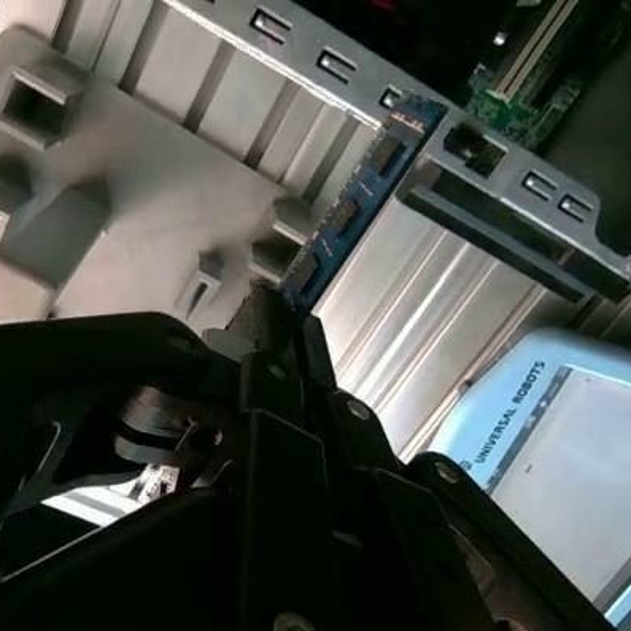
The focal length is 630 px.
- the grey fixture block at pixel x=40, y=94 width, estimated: 3.9 cm
